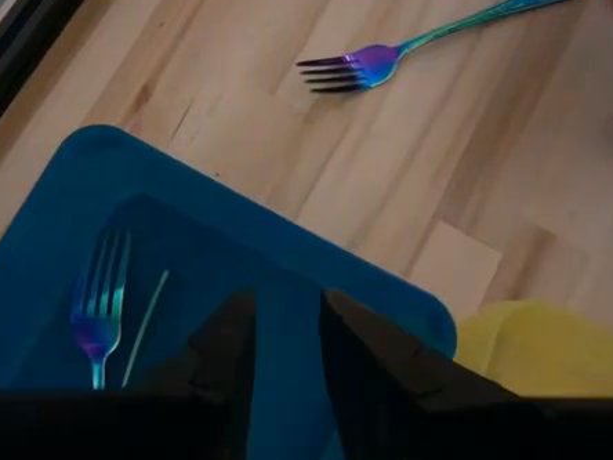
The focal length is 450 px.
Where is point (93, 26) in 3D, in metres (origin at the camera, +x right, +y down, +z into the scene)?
(-0.130, -0.124, 0.260)

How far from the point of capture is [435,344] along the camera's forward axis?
7.66 inches

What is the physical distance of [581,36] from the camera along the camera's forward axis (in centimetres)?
30.2

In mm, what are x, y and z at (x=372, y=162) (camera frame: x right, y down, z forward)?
(38, -40, 269)

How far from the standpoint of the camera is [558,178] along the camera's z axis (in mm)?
282

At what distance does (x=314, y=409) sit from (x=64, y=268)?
153mm

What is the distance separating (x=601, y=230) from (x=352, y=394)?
0.257 meters

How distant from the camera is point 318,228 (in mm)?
257

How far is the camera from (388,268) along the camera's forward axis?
259 mm

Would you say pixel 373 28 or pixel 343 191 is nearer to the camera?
pixel 343 191

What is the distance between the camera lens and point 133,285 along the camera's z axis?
235mm

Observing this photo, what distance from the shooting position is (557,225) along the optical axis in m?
0.277

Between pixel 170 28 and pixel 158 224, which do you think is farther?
pixel 170 28

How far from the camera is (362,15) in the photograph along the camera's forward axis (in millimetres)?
284

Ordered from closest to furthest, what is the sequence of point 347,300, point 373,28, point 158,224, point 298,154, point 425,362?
point 425,362
point 347,300
point 158,224
point 298,154
point 373,28

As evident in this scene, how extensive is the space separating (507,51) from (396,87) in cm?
7.6

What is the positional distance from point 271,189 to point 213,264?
0.177ft

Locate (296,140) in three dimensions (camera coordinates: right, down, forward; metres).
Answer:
(-0.007, -0.053, 0.264)

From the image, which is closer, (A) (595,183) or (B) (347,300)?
(B) (347,300)

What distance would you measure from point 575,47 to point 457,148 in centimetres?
10.5

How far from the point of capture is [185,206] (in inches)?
9.63

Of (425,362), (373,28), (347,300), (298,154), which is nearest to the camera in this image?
(425,362)

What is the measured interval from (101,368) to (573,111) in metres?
0.312
